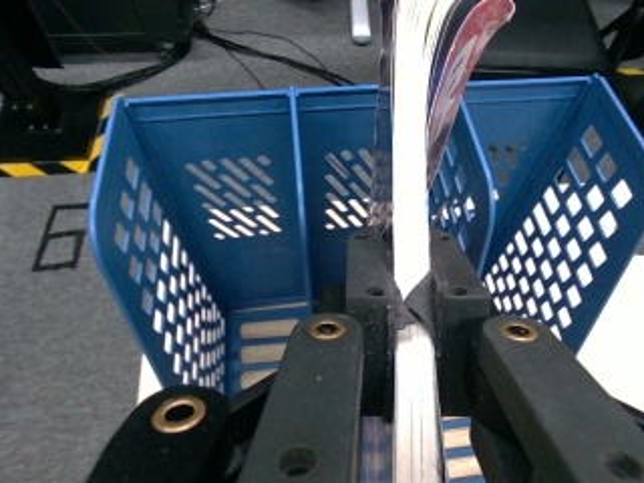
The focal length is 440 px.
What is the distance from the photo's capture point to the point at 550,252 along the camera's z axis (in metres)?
0.29

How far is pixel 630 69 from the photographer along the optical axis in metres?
1.43

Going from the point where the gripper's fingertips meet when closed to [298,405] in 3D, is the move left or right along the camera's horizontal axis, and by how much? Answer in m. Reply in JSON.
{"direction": "left", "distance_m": 0.023}

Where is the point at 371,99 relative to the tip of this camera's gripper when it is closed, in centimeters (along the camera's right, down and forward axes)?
(0.7, -8.4, 12.3)

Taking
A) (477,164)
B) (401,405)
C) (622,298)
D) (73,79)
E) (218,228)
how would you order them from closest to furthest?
1. (401,405)
2. (477,164)
3. (218,228)
4. (622,298)
5. (73,79)

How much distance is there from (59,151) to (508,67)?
128.8 cm

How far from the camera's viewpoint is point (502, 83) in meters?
0.23

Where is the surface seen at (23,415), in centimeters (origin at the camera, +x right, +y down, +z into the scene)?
(-66.7, 39.2, 104.1)

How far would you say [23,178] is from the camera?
1.39m

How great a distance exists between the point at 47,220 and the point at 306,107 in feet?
4.34

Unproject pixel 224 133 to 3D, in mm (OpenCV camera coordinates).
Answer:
(-53, -60, 248)

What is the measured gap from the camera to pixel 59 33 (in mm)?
1502

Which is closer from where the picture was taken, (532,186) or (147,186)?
(147,186)

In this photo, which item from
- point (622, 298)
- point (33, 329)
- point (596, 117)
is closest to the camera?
point (596, 117)

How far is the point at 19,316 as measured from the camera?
3.821 feet

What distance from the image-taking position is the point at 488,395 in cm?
7.2

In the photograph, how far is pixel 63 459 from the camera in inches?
38.92

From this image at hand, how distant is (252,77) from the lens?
5.387 feet

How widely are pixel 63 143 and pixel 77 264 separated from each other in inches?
16.03

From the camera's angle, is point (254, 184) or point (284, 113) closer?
point (284, 113)

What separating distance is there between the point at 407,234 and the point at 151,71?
1773mm

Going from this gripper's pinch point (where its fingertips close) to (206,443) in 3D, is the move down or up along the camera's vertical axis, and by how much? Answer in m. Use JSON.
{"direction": "down", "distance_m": 0.018}

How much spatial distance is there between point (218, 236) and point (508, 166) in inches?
8.43

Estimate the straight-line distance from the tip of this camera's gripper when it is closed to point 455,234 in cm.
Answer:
13.8

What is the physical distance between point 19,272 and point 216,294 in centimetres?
109.0

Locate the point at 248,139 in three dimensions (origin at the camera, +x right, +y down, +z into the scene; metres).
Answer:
(-0.041, -0.058, 0.254)
